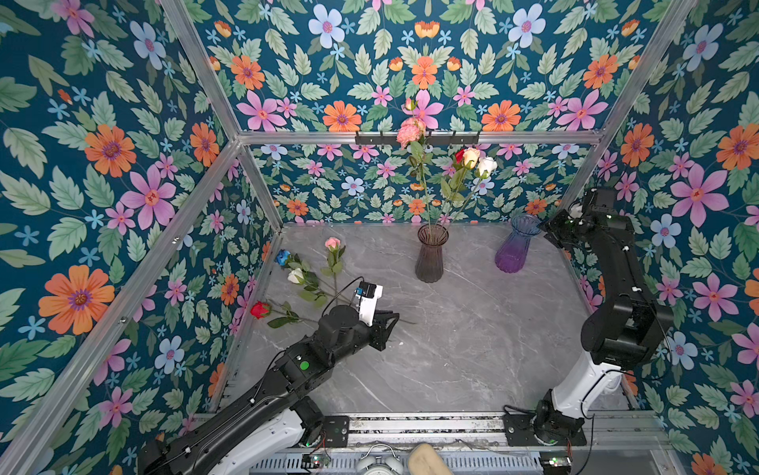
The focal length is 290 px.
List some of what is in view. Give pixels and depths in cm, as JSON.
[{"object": "small pink rose stem", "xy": [334, 267], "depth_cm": 106.6}, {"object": "blue rose stem", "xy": [283, 258], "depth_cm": 105.9}]
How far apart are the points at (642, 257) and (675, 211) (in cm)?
15.5
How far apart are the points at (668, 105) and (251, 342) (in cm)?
134.0
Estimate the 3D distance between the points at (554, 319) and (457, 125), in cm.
70.6
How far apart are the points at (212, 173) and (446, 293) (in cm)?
81.0
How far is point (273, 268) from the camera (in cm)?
109.4
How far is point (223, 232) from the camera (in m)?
0.917
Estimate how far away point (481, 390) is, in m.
0.820
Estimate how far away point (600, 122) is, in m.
0.924
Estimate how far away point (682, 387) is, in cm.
71.0
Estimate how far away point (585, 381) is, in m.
0.570
